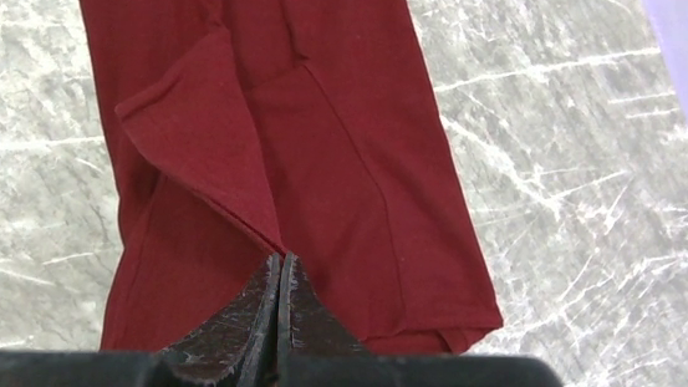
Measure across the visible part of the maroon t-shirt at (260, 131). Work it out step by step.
Physical size ≈ 25.0 cm
Edges: (107, 145), (437, 116)
Apparent size = √((437 - 107)² + (145 - 116)²) = 331 px
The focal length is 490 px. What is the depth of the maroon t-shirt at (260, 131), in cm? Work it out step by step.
Depth = focal length · physical size / apparent size = 490 · 25.0 / 331 = 37.0 cm
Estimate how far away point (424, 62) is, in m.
0.39
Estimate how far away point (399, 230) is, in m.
0.39
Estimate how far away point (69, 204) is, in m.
0.32
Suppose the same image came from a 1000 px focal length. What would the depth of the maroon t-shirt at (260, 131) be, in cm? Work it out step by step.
Depth = focal length · physical size / apparent size = 1000 · 25.0 / 331 = 75.5 cm
